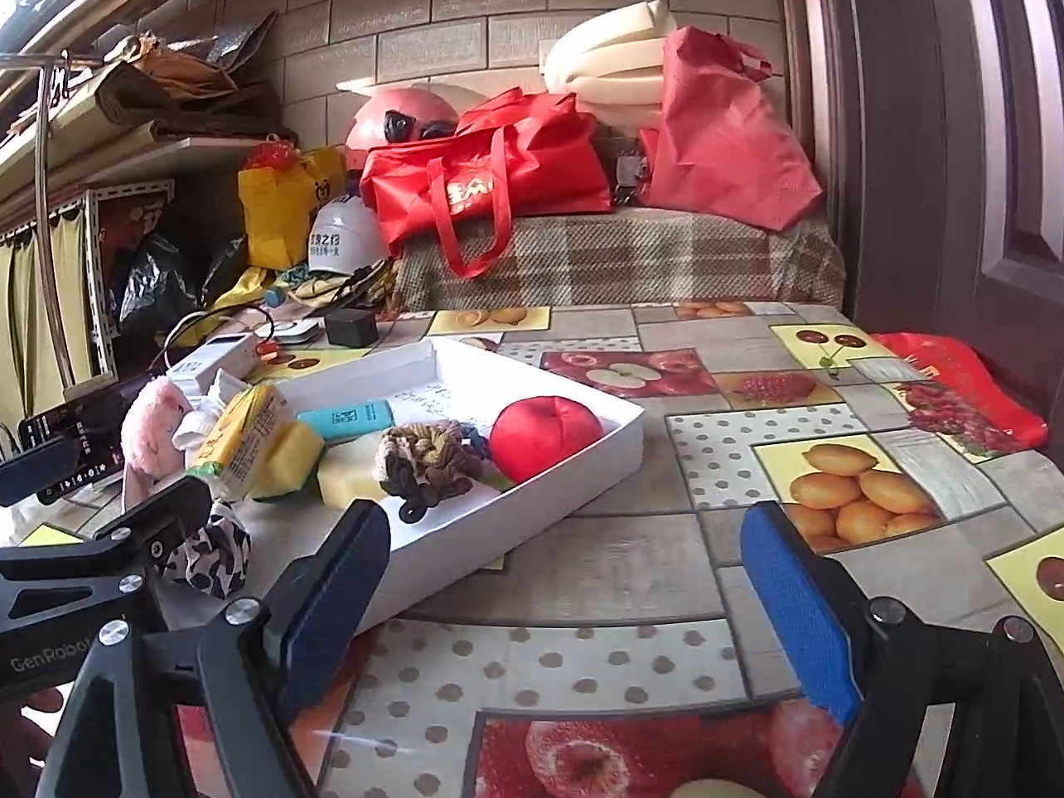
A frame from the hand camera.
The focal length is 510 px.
Query: To centre the helmet at (347, 244) in the shot, which way should the camera pan, right or left?
Result: Left
Query: Suppose a cable pulls the helmet at (347, 244) and the red plush apple at (536, 432) toward the lens at the same speed. Does the red plush apple at (536, 432) arrive first?
Result: Yes
Query: Were this image turned on its side clockwise, would the red plush apple at (536, 432) be shown above or below the helmet at (347, 244)?
Result: Below
